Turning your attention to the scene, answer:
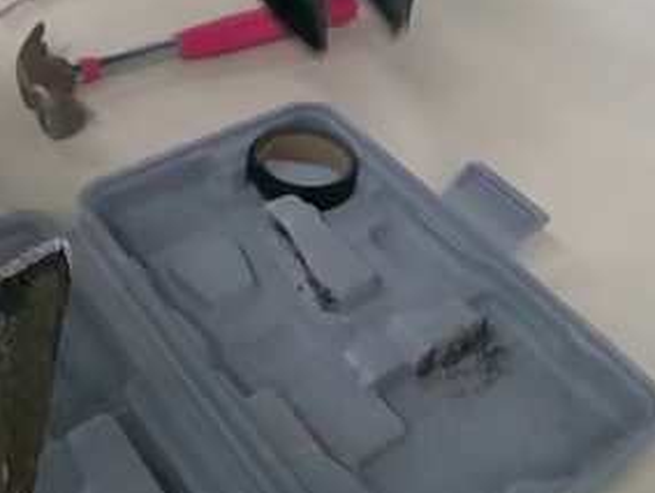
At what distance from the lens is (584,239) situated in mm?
370

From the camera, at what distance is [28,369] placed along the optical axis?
0.287 feet

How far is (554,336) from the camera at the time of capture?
1.044 feet

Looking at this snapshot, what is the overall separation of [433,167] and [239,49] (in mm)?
124

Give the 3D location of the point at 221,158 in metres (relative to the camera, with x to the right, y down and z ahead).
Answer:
(-0.044, -0.037, 0.373)

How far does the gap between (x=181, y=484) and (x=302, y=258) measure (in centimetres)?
10.0

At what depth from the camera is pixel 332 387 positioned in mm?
302

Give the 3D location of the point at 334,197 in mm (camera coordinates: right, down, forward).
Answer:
(3, -20, 360)

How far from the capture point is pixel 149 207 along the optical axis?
0.358 m

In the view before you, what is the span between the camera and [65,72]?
0.424 metres

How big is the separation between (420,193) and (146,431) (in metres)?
0.142

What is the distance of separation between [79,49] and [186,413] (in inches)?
9.33

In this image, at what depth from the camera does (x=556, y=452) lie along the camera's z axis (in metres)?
0.291

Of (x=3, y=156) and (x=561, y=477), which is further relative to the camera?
(x=3, y=156)

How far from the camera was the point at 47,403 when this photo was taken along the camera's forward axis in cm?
9.2

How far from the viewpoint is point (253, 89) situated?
1.414ft

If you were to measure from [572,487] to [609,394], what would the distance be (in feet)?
0.136

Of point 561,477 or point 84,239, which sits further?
point 84,239

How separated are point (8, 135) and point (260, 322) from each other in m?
0.164

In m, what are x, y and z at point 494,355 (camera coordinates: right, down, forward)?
(0.057, 0.036, 0.317)
